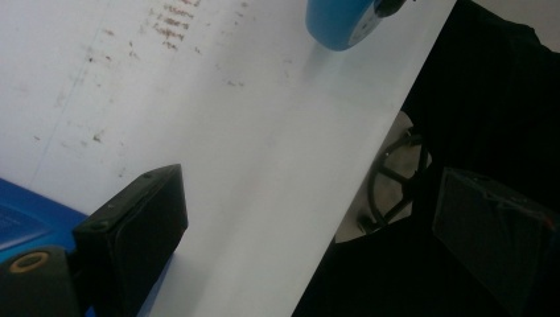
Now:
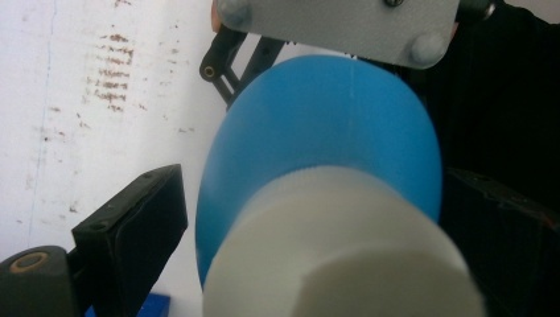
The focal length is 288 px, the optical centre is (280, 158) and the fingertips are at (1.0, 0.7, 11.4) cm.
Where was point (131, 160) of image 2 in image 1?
[171, 102]
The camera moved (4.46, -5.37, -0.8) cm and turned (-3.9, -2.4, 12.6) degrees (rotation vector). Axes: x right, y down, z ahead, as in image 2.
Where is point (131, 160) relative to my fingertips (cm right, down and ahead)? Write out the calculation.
In image 1: (171, 102)
Lens distortion: small
With the camera's turn undone = (171, 102) rotated by (3.9, 2.4, -12.6) degrees = (172, 106)
Parallax in y = 106 - 160 = -54 px
Pixels from centre = 106 - 158 = -52 px
Depth = (focal length · move down - pixels from centre · move ahead) / parallax = (288 · (-5.37) - (-52) · (-0.8)) / (-54) = (-1546.56 - 41.6) / (-54) = -1588.16 / (-54) = 29.4 cm
Right of the camera = (x - centre x) · depth / focal length = (131 - 280) · 29.4 / 288 = -15.2 cm
Down from the camera = (y - centre y) · depth / focal length = (160 - 158) · 29.4 / 288 = 0.2 cm
From the fingertips = (right, down, depth) - fingertips = (-15.2, 0.2, 29.4) - (1.0, 0.7, 11.4) = (-16.2, -0.5, 18.0) cm
Between the fingers? no
